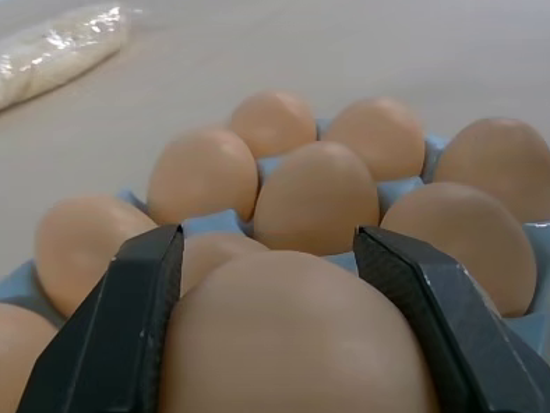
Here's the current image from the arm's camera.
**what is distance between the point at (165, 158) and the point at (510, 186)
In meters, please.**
around 0.122 meters

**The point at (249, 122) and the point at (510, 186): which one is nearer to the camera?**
the point at (510, 186)

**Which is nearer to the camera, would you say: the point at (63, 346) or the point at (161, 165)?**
the point at (63, 346)

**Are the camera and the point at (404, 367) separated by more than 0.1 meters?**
no

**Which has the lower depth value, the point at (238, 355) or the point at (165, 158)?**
the point at (238, 355)

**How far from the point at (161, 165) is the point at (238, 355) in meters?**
around 0.149 meters

